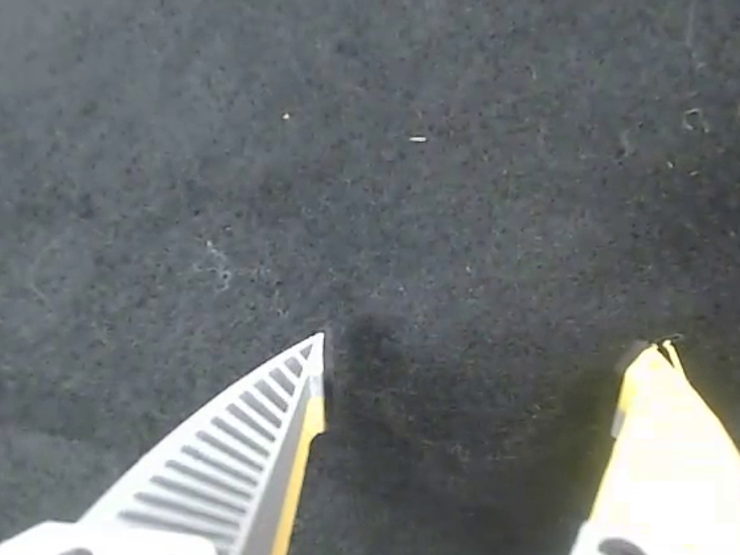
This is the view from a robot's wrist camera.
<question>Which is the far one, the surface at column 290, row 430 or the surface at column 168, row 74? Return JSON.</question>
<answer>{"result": "surface at column 168, row 74"}</answer>
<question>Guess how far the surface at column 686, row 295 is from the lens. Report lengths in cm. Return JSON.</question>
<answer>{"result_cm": 12.9}</answer>
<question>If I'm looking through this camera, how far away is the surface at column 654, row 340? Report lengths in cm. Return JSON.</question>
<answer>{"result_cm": 13.0}</answer>
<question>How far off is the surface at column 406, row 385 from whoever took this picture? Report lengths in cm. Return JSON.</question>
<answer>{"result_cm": 13.3}</answer>
